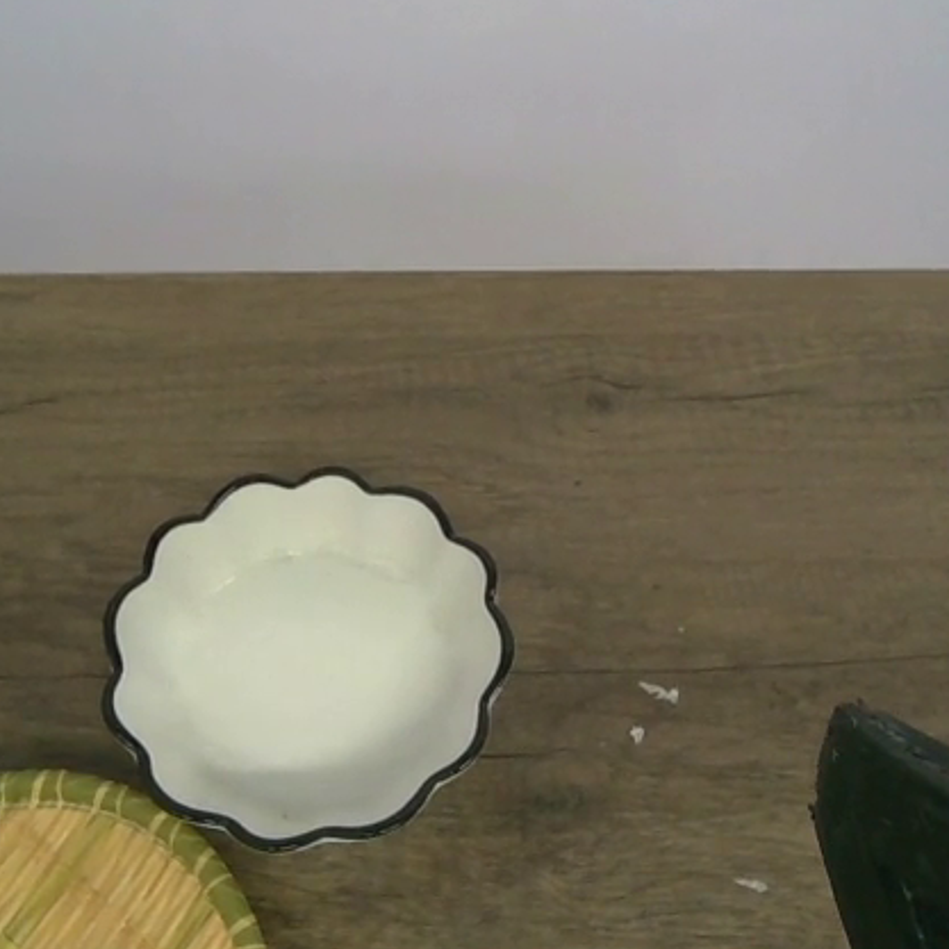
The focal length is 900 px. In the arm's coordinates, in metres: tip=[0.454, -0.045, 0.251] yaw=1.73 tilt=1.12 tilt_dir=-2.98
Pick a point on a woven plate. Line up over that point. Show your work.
Woven plate: at (101, 890)
Where the gripper would land: below the picture
Error right in the picture ≈ -0.099 m
Error up in the picture ≈ 0.037 m
Picture right, in the arm's axes = (cos(yaw), sin(yaw)) = (cos(1.73), sin(1.73)) = (-0.159, 0.987)
Picture up, in the arm's axes = (-sin(yaw), cos(yaw)) = (-0.987, -0.159)
Move = error right × picture right + error up × picture up = -0.099 × (-0.159, 0.987) + 0.037 × (-0.987, -0.159) = (-0.021, -0.104) m
Goal = tip + move = (0.454, -0.045) + (-0.021, -0.104) = (0.433, -0.149) m
Length of the move = √((-0.021)² + (-0.104)²) = 0.106 m
Lined up before moving (within 0.02 m)? 0.106 ≥ 0.02, so no
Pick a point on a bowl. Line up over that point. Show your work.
Bowl: at (308, 636)
Where the gripper would land: below the picture
Error right in the picture ≈ -0.037 m
Error up in the picture ≈ 0.129 m
Picture right, in the arm's axes = (cos(yaw), sin(yaw)) = (cos(1.73), sin(1.73)) = (-0.159, 0.987)
Picture up, in the arm's axes = (-sin(yaw), cos(yaw)) = (-0.987, -0.159)
Move = error right × picture right + error up × picture up = -0.037 × (-0.159, 0.987) + 0.129 × (-0.987, -0.159) = (-0.121, -0.057) m
Goal = tip + move = (0.454, -0.045) + (-0.121, -0.057) = (0.333, -0.102) m
Length of the move = √((-0.121)² + (-0.057)²) = 0.134 m
Lined up before moving (within 0.02 m)? 0.134 ≥ 0.02, so no
